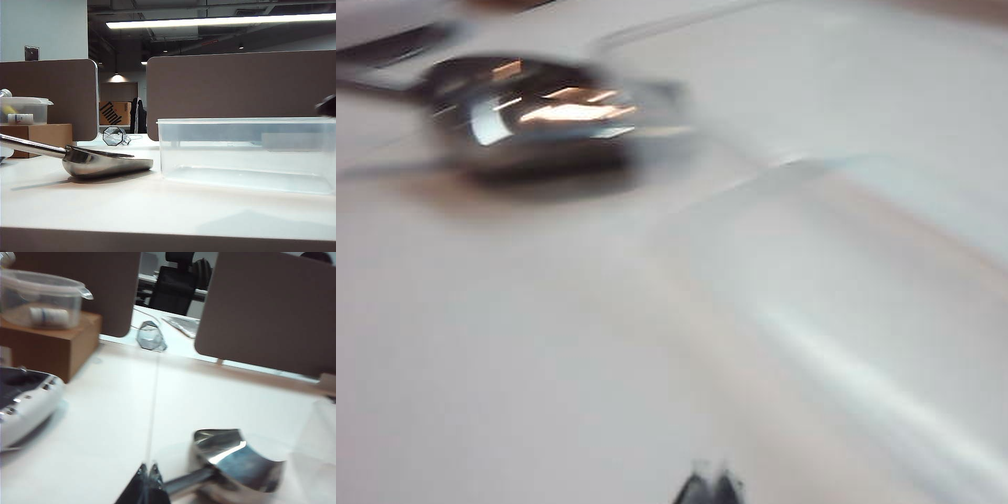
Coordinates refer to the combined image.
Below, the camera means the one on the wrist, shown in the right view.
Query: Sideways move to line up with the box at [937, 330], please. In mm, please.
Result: Right by 87 millimetres
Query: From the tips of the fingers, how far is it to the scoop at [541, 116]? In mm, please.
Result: Approx. 329 millimetres
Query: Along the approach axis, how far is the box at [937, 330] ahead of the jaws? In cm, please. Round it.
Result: Approx. 16 centimetres
